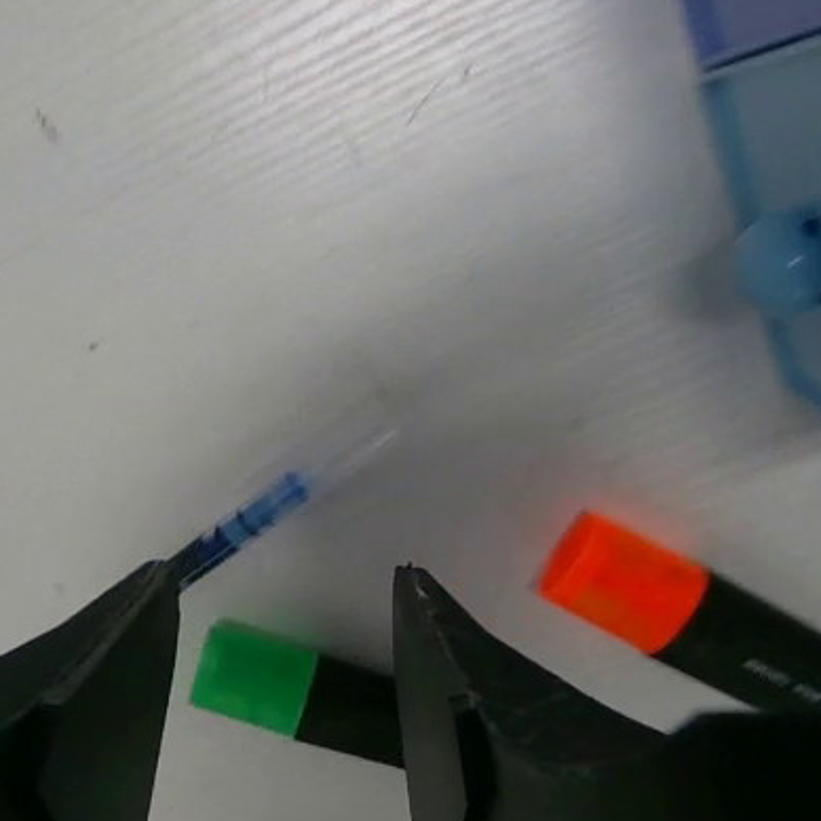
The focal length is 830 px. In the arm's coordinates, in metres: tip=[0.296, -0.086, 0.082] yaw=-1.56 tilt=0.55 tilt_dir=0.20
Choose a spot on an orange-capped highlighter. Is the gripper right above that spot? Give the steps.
Orange-capped highlighter: at (640, 592)
Spot straight below the gripper: (329, 460)
Gap right in the image ≈ 0.079 m
Gap up in the image ≈ -0.026 m
Image right, in the arm's axes = (cos(yaw), sin(yaw)) = (cos(-1.56), sin(-1.56)) = (0.011, -1.000)
Image up, in the arm's axes = (-sin(yaw), cos(yaw)) = (1.000, 0.011)
Move = gap right × image right + gap up × image up = 0.079 × (0.011, -1.000) + (-0.026) × (1.000, 0.011) = (-0.025, -0.079) m
Target = tip + move = (0.296, -0.086) + (-0.025, -0.079) = (0.271, -0.165) m
Distance to move = √((-0.025)² + (-0.079)²) = 0.083 m
Lined up (within 0.02 m)? 0.083 ≥ 0.02, so no
